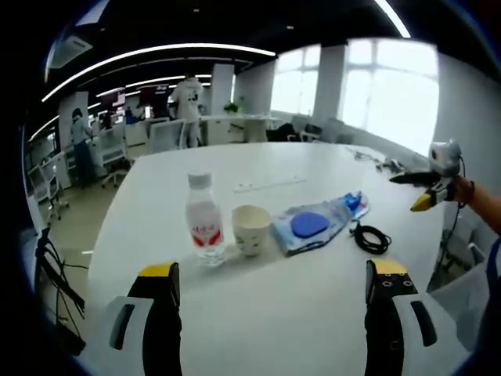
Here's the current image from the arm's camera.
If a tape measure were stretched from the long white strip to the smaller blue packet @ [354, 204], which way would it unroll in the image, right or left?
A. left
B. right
B
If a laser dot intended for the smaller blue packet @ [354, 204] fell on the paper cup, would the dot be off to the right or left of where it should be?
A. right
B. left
B
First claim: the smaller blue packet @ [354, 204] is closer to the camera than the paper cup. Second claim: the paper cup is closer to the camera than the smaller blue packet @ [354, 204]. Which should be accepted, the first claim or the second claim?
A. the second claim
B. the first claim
A
